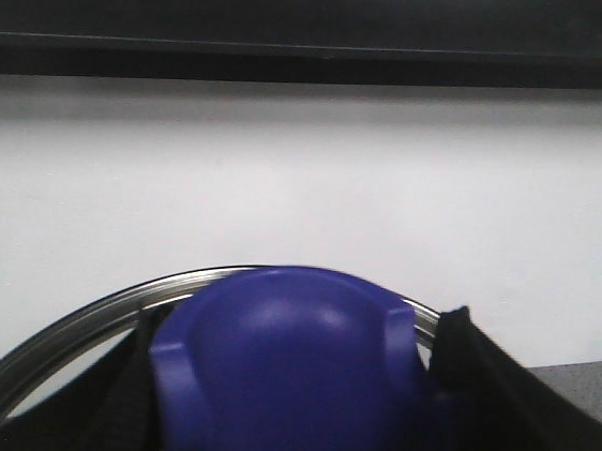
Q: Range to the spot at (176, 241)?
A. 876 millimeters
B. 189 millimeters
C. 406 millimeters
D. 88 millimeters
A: C.
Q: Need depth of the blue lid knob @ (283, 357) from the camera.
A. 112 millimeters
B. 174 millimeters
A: A.
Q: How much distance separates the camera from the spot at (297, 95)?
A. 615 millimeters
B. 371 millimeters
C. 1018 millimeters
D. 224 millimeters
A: B.
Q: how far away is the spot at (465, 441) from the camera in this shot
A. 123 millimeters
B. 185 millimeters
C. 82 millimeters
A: C.
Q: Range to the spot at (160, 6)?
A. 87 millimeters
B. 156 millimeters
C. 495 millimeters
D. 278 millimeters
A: D.
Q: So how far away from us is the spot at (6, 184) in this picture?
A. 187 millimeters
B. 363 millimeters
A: B.
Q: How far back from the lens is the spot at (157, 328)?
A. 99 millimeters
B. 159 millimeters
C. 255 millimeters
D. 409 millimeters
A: A.
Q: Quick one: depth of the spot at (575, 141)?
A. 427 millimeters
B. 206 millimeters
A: A.
